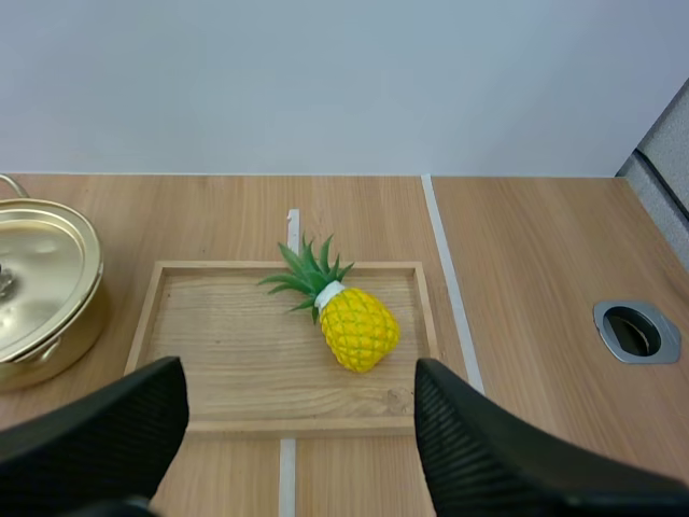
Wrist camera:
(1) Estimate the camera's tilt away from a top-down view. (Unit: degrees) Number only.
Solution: 37
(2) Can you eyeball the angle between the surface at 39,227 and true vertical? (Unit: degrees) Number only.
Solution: 83
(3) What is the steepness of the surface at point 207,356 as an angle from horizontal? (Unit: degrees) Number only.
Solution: 0
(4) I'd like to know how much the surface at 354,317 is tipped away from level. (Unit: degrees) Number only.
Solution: 16
